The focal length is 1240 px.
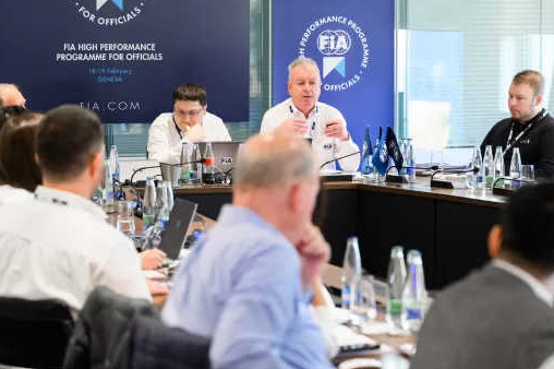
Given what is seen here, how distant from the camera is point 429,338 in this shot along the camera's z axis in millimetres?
2381

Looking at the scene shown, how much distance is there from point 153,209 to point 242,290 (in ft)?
9.84

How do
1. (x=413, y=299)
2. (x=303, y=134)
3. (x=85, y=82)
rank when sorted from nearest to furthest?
(x=413, y=299) → (x=303, y=134) → (x=85, y=82)

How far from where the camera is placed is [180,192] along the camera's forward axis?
7.20 metres

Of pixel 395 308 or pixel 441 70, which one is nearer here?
pixel 395 308

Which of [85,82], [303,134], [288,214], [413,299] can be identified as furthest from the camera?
[85,82]

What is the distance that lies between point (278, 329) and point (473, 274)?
0.46 metres

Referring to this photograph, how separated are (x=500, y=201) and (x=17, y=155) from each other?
272 cm

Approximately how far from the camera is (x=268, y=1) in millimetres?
9623

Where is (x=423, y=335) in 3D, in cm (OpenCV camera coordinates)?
(29, 30, 241)

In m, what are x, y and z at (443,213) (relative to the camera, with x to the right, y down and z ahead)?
(0.90, 0.16, 6.71)

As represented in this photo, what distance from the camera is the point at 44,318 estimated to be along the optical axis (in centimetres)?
338

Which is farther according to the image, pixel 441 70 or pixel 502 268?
pixel 441 70

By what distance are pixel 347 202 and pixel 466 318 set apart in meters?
5.26

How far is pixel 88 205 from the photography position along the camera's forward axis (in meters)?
3.71

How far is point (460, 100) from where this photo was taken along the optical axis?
9.92 m

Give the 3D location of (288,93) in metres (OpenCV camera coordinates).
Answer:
(0.09, -0.69, 9.44)

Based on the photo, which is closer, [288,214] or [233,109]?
[288,214]

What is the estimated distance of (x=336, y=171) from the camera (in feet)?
26.1

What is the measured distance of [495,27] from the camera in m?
9.99

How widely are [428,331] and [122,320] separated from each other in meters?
0.81

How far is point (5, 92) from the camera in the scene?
7.64 m

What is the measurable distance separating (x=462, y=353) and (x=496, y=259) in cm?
23
